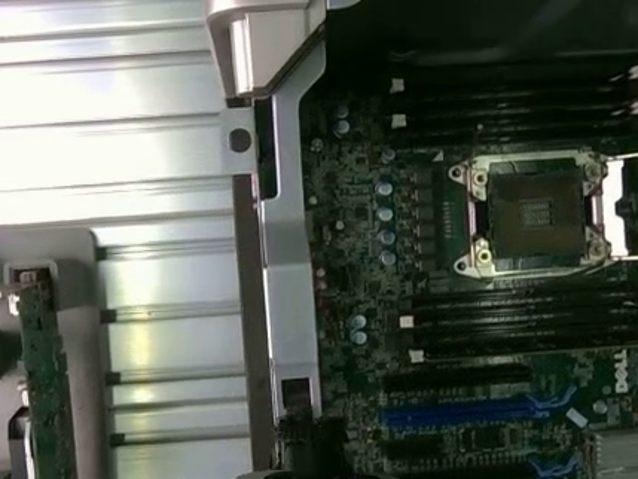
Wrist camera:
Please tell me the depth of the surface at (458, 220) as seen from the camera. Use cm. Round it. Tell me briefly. The camera is separated from the surface at (458, 220) by 36 cm.
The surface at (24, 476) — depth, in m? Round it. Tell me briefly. The surface at (24, 476) has a depth from the camera of 0.28 m.
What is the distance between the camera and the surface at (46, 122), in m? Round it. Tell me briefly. The range from the camera to the surface at (46, 122) is 0.36 m.
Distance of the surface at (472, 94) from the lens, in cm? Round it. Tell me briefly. The distance between the lens and the surface at (472, 94) is 36 cm.
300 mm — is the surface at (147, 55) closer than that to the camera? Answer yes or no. No
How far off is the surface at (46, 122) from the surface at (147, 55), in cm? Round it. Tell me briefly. The 3D distance between the surface at (147, 55) and the surface at (46, 122) comes to 8 cm.
